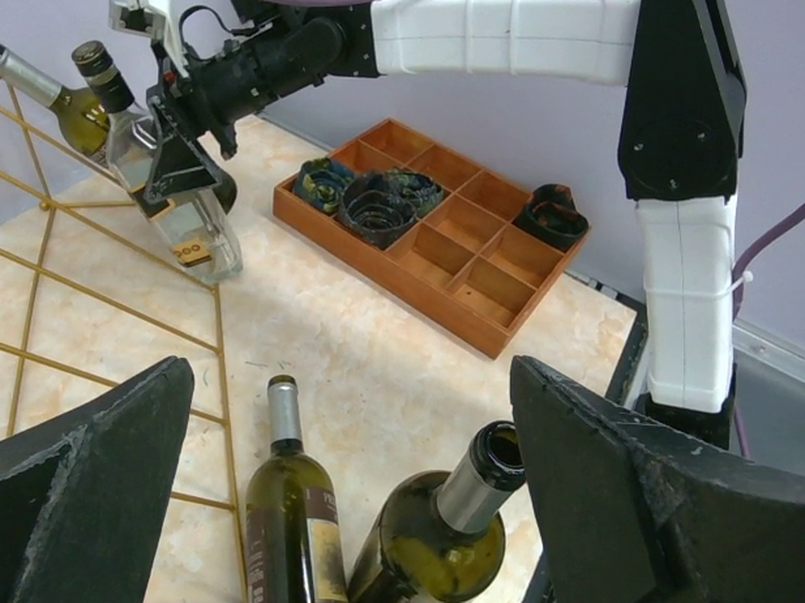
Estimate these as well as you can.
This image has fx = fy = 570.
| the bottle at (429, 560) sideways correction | 44 millimetres right. |
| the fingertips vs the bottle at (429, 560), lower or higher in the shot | Higher. |
